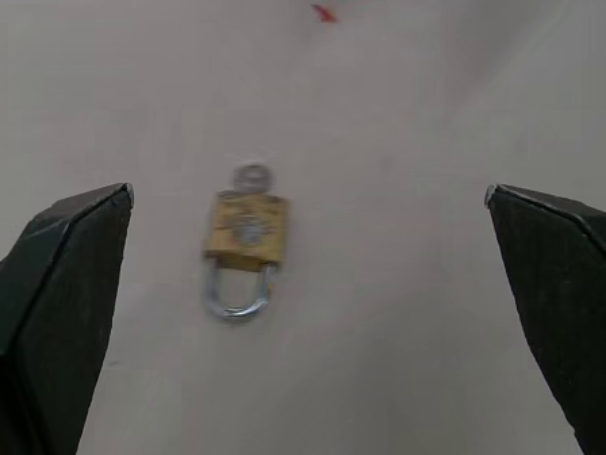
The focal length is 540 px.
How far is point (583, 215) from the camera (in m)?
0.078
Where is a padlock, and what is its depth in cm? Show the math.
Position in the image: (248, 221)
Edges: (236, 319), (250, 193)
Apparent size = √((250 − 236)² + (319 − 193)²) = 127 px
Real size ≈ 3.7 cm
Distance from the camera = focal length × real size ÷ apparent size = 540 × 3.7 ÷ 127 = 15.7 cm
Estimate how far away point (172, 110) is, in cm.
18.8
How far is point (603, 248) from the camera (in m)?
0.071
